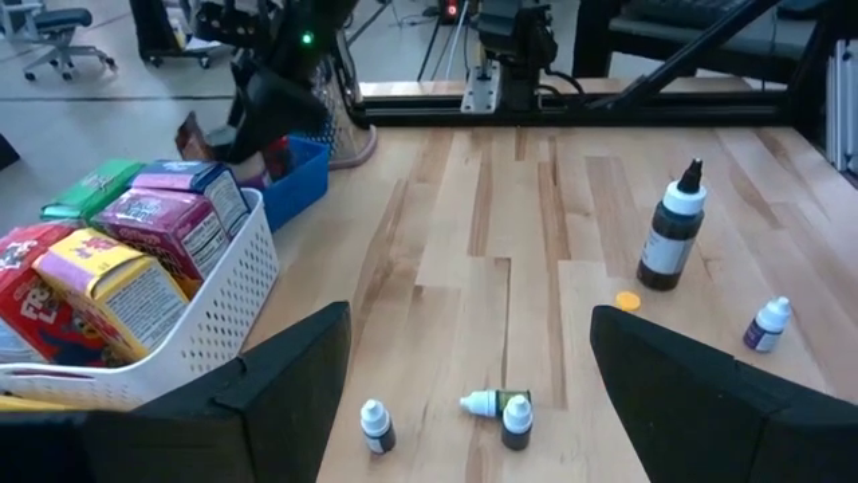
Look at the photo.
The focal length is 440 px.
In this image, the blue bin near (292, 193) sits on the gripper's left.
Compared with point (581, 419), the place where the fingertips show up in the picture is higher.
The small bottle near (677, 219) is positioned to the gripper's right.
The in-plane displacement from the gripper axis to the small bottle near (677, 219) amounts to 17.7 centimetres right and 3.9 centimetres down.
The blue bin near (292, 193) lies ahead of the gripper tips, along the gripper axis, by 37.9 centimetres.
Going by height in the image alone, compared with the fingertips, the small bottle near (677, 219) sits higher.
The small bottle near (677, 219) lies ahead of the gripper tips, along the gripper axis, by 22.3 centimetres.
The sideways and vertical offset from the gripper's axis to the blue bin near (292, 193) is 16.8 centimetres left and 5.6 centimetres down.
